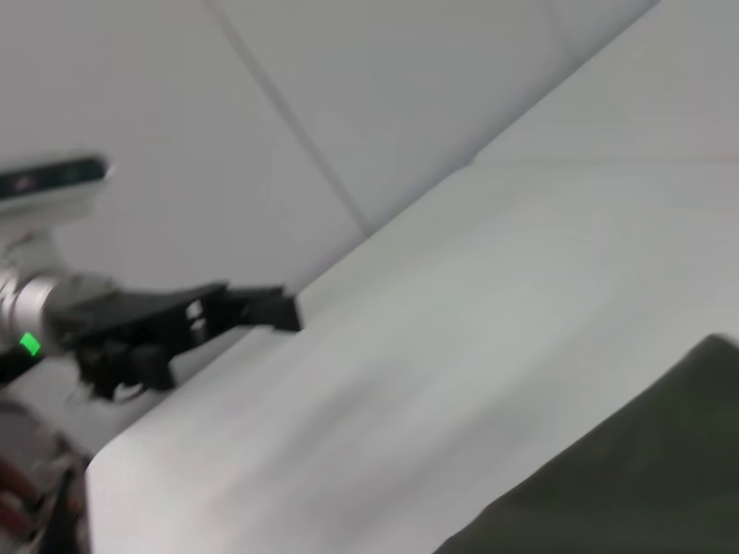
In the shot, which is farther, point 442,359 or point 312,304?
point 312,304

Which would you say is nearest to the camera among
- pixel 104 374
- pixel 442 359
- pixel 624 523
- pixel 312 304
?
pixel 624 523

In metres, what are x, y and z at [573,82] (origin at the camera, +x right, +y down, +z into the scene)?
(0.262, -0.265, 0.939)

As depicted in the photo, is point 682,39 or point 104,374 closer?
point 104,374

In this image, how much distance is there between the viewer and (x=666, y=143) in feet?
2.065

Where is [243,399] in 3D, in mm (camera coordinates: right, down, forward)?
(-132, 118, 694)

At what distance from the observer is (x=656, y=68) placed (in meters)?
0.797

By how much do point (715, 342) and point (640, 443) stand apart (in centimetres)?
7.7

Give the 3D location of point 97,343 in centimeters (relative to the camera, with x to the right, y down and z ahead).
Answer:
(-15.8, 3.5, 40.1)

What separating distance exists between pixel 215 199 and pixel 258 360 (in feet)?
0.689

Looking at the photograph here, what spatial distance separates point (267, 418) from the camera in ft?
2.065

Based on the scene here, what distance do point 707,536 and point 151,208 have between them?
67.9 cm

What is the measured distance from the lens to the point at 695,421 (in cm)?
34.8

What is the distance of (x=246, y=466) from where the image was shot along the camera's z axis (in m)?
0.575

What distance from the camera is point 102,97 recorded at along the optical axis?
77.0 cm

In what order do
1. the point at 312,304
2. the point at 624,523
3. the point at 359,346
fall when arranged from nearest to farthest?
the point at 624,523 → the point at 359,346 → the point at 312,304

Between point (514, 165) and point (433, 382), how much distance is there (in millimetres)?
375

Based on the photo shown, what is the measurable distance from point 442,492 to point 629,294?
0.183 metres

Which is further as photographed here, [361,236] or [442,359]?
[361,236]

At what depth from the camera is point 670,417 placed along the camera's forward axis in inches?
14.14

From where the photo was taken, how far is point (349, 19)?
2.871ft

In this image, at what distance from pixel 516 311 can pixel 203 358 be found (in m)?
0.459

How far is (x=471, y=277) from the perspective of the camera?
630 mm
